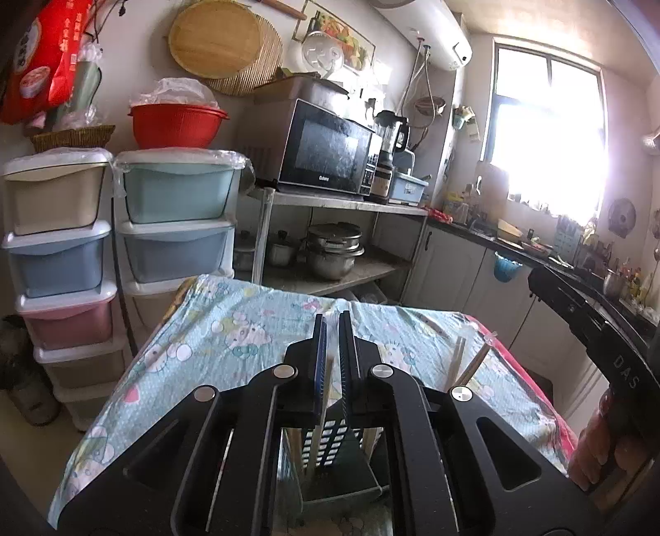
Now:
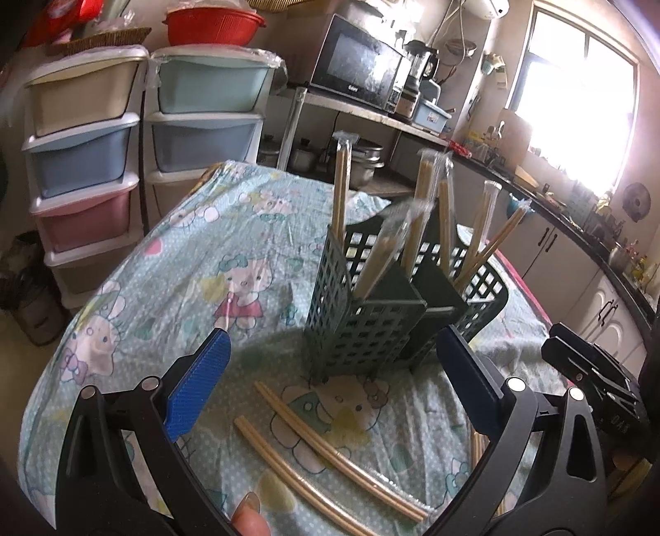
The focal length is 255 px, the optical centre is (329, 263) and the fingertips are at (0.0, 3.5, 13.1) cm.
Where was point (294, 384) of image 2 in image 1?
[274, 529]
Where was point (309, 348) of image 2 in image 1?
[286, 496]
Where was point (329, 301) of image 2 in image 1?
[297, 469]
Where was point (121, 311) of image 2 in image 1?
[112, 457]
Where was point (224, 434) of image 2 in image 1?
out of view
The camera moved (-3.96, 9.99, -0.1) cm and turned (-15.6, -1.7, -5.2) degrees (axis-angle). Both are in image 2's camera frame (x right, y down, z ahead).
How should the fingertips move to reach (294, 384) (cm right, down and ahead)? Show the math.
Match in image 1: (274, 529)
Lens distortion: too large to triangulate
Estimated depth ≈ 20.3 cm
Right of the camera ≈ -3.0 cm
Down from the camera ≈ 10.5 cm
From the fingertips = (right, down, depth) - fingertips = (-3.0, 10.5, 20.3) - (0.0, 3.5, 13.1) = (-3.0, 7.0, 7.2) cm
Would closing now pinch that exact spot? no
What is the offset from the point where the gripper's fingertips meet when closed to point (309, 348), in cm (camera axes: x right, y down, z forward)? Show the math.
Match in image 1: (286, 496)
Lens distortion: too large to triangulate
Estimated depth ≈ 22.9 cm
Right of the camera ≈ -1.8 cm
Down from the camera ≈ 7.9 cm
From the fingertips = (right, down, depth) - fingertips = (-1.8, 7.9, 22.9) - (0.0, 3.5, 13.1) = (-1.8, 4.4, 9.8) cm
Would closing now pinch that exact spot? no
